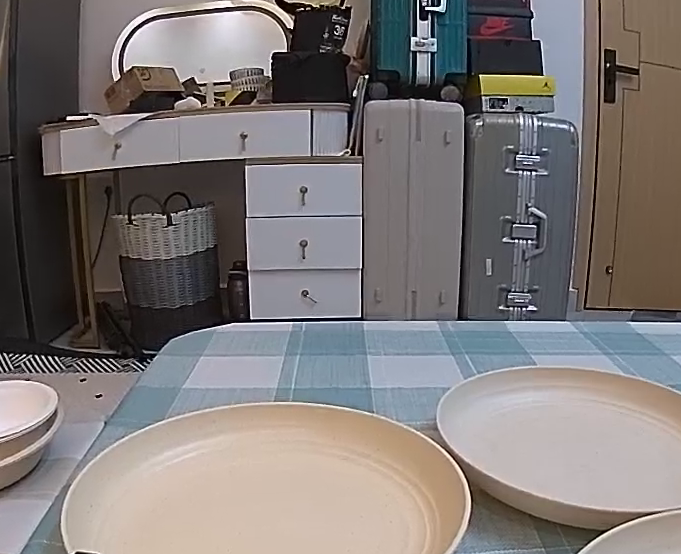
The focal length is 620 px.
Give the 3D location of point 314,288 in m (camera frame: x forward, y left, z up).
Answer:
(2.128, 0.090, -0.038)

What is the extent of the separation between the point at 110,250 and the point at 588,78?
209.2cm

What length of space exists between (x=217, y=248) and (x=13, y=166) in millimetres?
870

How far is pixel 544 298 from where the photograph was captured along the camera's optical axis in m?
2.122

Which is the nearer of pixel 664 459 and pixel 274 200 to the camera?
pixel 664 459

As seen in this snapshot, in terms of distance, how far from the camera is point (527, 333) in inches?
29.01

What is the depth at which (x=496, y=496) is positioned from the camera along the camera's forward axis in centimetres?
36.3

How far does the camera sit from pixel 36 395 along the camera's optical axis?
65.5 cm

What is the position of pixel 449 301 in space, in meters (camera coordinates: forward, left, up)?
(2.112, -0.376, -0.081)

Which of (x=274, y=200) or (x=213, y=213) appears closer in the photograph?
(x=274, y=200)

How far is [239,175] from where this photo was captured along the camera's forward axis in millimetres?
2310

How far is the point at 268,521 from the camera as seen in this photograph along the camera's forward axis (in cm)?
35.3

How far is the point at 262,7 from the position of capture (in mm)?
2252

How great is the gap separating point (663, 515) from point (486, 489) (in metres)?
0.119

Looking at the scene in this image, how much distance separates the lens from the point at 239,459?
42.9 centimetres

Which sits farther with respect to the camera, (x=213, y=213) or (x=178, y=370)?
(x=213, y=213)

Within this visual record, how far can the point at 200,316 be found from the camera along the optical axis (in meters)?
2.231

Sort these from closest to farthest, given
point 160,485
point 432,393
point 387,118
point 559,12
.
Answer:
point 160,485, point 432,393, point 387,118, point 559,12

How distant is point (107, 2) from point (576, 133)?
2.002 metres

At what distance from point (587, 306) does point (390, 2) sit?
5.058ft

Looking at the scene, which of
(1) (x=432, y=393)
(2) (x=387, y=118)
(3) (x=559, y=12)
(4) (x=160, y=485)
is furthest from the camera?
(3) (x=559, y=12)

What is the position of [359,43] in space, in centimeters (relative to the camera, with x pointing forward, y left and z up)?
(223.5, -6.2, 89.7)

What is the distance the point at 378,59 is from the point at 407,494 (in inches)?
73.62
